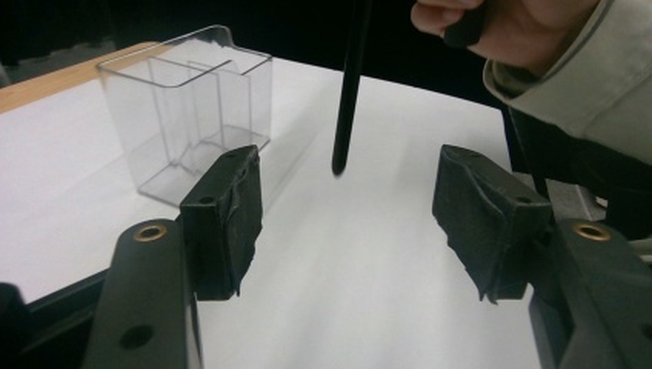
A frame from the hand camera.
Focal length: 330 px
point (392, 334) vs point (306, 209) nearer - Point (392, 334).
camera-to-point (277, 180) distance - 30.1 cm.
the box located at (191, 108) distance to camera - 21.3 cm.
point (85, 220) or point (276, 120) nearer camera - Point (85, 220).
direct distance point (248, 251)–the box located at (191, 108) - 15.2 cm.
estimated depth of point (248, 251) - 9.4 cm.
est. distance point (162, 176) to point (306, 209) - 11.3 cm.
